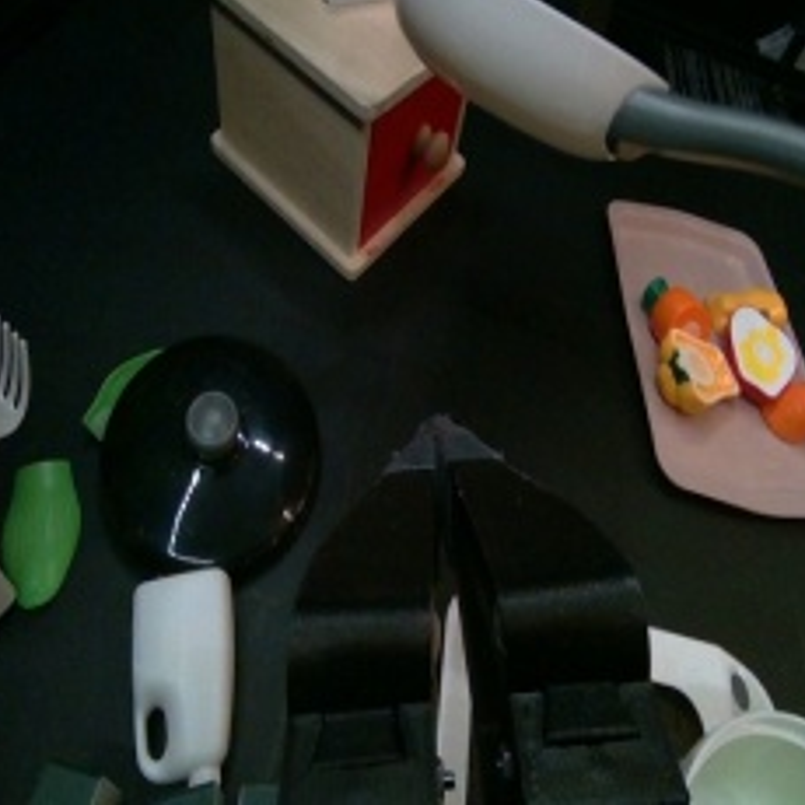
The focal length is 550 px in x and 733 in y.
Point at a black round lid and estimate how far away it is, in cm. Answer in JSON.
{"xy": [211, 453], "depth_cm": 27.9}
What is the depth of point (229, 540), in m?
0.28
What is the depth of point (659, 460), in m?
0.36
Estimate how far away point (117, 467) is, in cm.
28.2
